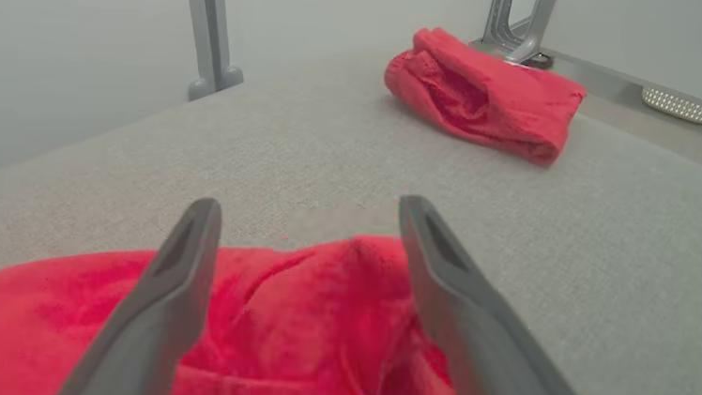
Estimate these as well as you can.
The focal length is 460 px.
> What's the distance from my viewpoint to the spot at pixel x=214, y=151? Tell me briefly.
Somewhere near 14.0 inches.
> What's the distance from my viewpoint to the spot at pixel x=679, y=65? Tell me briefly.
Somewhere near 43.8 inches.
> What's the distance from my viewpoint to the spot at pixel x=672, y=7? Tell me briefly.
Somewhere near 42.2 inches.
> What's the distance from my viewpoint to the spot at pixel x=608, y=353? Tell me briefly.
Somewhere near 10.0 inches.
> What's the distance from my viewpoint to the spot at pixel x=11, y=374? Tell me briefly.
Somewhere near 5.7 inches.
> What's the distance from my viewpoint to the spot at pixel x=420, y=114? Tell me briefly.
Somewhere near 16.6 inches.
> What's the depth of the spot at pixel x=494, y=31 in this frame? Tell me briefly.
About 54.1 inches.
